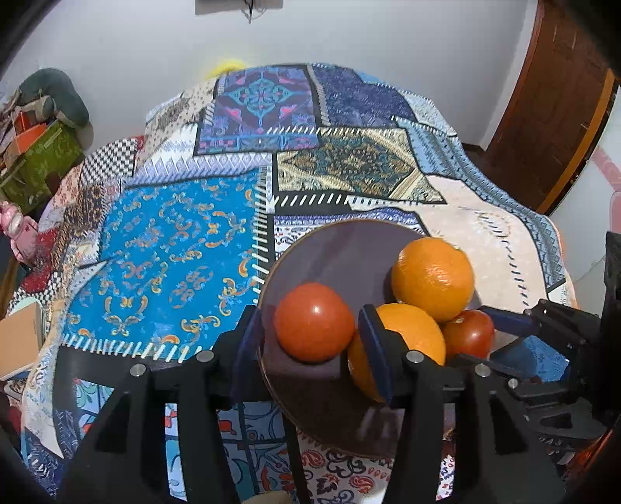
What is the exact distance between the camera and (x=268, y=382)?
0.404 ft

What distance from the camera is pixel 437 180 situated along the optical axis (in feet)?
1.126

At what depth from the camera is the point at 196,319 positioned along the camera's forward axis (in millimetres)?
157

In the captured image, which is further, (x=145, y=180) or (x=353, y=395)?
(x=145, y=180)

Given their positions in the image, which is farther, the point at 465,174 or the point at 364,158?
the point at 465,174

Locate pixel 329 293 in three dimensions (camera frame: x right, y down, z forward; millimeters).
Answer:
(10, 24, 131)

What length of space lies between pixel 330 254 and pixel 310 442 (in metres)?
0.141

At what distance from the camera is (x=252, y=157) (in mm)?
327

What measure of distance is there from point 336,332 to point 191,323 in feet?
0.353

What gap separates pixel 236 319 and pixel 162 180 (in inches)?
10.08

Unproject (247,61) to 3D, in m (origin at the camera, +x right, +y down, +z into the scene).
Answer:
(-0.321, -0.941, 0.875)

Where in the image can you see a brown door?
[543, 116]

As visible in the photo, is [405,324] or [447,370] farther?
[405,324]

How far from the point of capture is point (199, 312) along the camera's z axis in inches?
6.31

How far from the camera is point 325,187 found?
268 mm

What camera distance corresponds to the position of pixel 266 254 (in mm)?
196

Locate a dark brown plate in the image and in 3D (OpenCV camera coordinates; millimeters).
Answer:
(342,251), at (25, 1, 194)

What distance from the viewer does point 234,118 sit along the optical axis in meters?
0.342

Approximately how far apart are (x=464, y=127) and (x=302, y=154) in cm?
194.6
